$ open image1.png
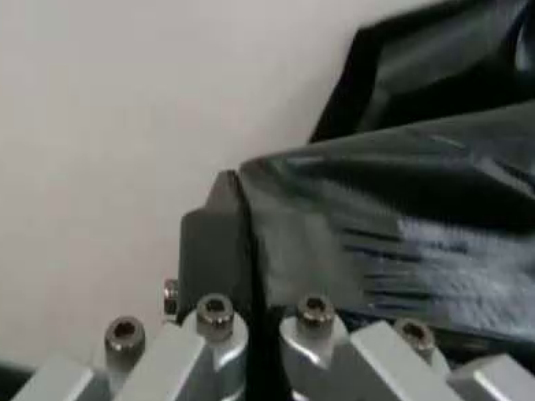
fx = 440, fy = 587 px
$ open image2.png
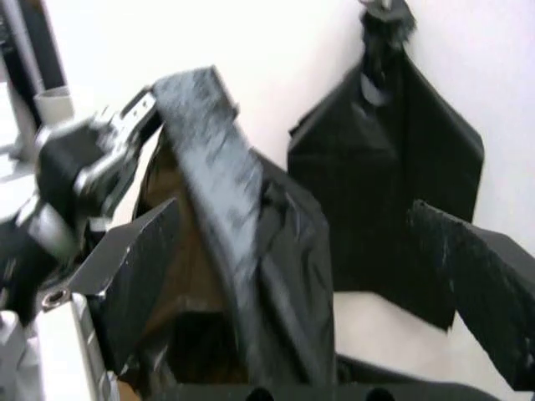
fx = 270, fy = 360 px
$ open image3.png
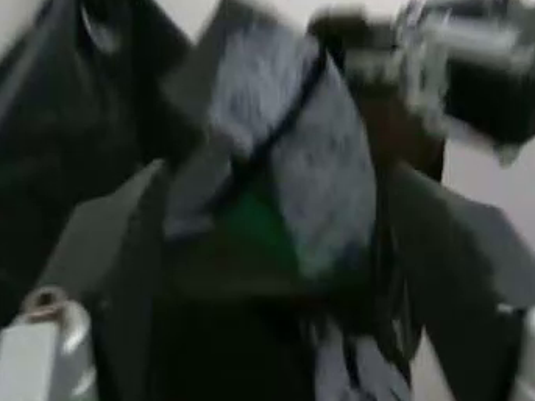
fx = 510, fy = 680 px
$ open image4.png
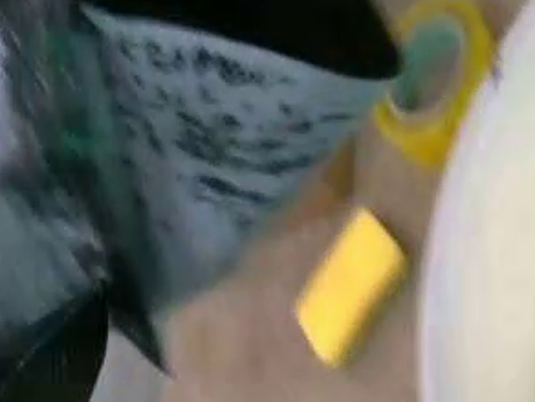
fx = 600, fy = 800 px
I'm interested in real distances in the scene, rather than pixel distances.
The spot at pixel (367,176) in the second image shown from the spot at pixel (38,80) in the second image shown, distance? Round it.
1.39 m
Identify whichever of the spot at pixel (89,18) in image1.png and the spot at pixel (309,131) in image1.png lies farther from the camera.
the spot at pixel (309,131) in image1.png
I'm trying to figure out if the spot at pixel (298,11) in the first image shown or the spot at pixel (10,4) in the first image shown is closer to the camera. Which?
the spot at pixel (10,4) in the first image shown
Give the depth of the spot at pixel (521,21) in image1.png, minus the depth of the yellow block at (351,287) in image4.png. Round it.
-0.12 m
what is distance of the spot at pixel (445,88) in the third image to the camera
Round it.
0.25 m
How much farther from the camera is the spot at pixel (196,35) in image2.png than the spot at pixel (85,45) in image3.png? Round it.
0.09 m
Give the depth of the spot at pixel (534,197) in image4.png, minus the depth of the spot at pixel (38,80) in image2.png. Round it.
-0.91 m
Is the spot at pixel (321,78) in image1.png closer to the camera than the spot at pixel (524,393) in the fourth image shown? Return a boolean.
false
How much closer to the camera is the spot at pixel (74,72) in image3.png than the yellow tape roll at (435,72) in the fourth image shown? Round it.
0.14 m
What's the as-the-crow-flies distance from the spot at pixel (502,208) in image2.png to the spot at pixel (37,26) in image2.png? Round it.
1.62 m
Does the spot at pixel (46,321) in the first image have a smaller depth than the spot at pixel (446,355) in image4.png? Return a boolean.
false
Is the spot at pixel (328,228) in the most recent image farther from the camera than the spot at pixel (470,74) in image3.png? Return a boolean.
true
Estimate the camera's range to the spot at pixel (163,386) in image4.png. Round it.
0.76 m
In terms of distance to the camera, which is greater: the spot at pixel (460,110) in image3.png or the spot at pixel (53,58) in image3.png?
the spot at pixel (53,58) in image3.png
